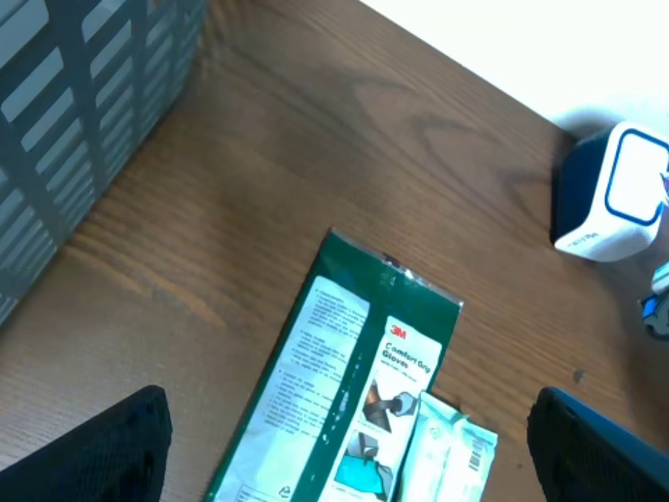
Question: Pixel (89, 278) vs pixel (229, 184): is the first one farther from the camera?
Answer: No

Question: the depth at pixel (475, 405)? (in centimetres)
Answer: Close to 40.2 centimeters.

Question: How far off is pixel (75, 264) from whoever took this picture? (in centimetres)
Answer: Somewhere near 32.3 centimeters.

